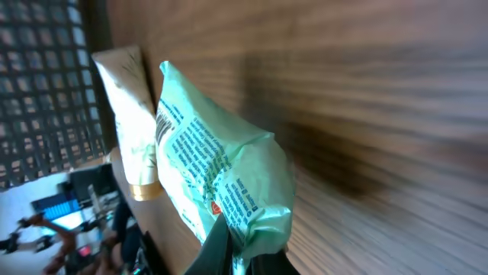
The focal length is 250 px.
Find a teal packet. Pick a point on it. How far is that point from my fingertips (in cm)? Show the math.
Where the fingertips would meet: at (241, 227), depth: about 9.5 cm
Teal packet: at (224, 171), depth: about 8.8 cm
Forward = object depth - fingertip depth = 8.8 - 9.5 = -0.7 cm
Right of the fingertips: about -0.6 cm
Down from the fingertips: about -2.2 cm
Distance = sqrt(forward^2 + right^2 + down^2) = sqrt((-0.7)^2 + (-0.6)^2 + (-2.2)^2) = 2.4 cm
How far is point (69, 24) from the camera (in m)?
0.414
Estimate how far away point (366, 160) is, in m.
0.108
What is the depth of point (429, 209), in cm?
9.2
